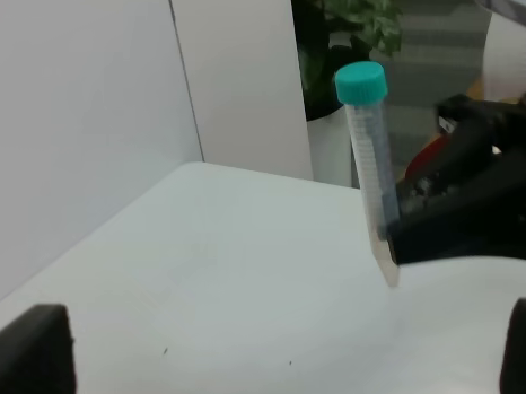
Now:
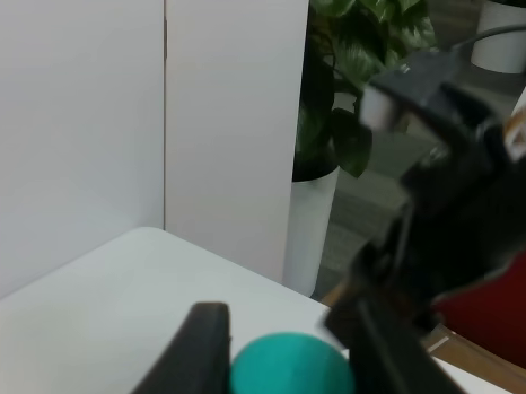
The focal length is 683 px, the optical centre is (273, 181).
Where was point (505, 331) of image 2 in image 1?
hidden
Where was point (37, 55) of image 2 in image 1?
[76, 32]
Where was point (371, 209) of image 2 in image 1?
[391, 139]
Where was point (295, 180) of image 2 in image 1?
[310, 118]
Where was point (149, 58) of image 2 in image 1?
[160, 21]
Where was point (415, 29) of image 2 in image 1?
out of view
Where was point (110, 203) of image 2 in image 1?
[155, 146]
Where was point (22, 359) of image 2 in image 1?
[118, 264]
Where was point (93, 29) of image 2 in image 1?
[112, 5]
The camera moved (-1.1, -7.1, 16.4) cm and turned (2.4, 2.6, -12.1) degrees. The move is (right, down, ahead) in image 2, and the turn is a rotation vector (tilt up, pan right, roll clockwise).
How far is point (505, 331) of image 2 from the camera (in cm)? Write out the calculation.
Same point in image 1: hidden, so can't triangulate
Depth by eye ≈ 117.1 cm
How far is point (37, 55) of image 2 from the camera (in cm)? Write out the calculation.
Same point in image 1: (76, 32)
Lens distortion: small
Corrected for the turn = (76, 32) rotated by (-2.4, -2.6, 12.1) degrees = (77, 19)
Disparity in x = 77 − 37 = 40 px
Pixels from centre = 77 − 273 = -196 px
Depth = (focal length × move right − pixels from centre × move ahead) / disparity = (683 × (-1.1) − (-196) × 16.4) / 40 = (-751.3 − (-3214.4)) / 40 = 2463.1 / 40 = 61.6 cm
